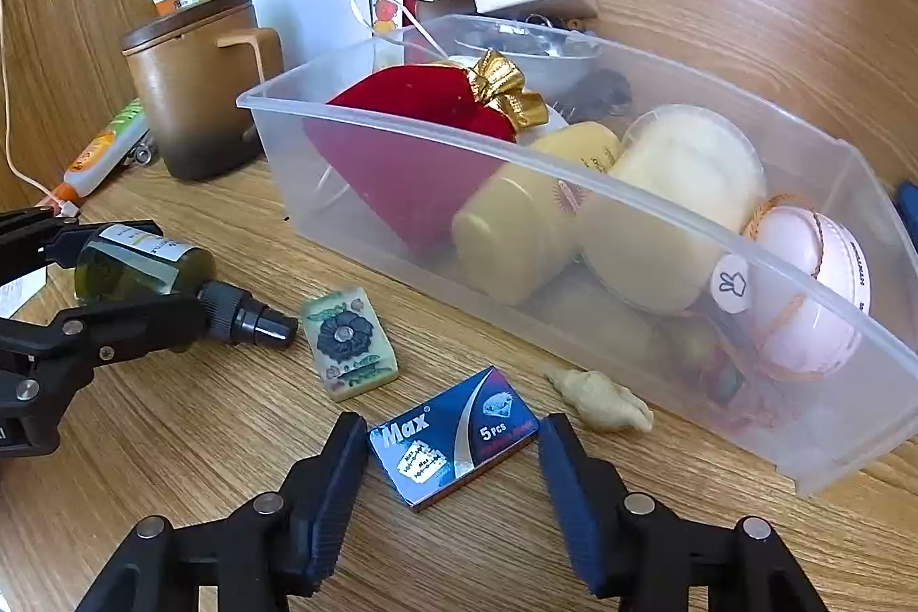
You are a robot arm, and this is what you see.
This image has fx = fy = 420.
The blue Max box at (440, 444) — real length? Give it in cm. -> 5cm.
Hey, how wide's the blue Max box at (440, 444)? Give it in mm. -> 26mm.
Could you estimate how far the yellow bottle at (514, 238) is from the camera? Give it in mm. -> 110mm.
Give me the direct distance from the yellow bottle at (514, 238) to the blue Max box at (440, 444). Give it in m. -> 0.06m.
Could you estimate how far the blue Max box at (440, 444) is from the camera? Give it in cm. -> 12cm.
